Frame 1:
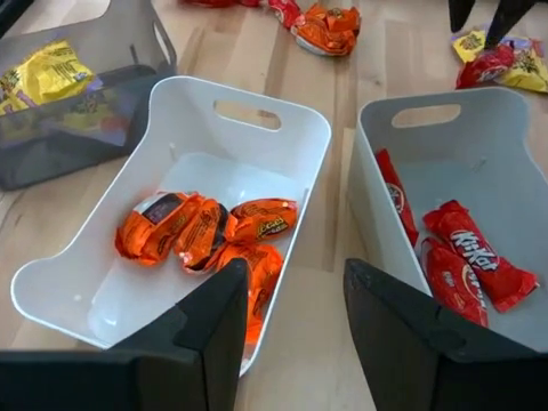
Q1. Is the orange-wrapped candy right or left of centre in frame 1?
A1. left

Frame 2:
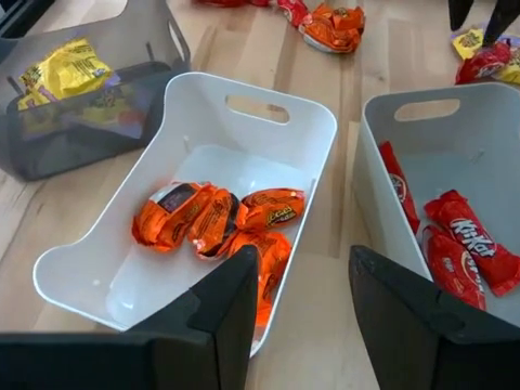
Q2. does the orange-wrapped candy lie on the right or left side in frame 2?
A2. left

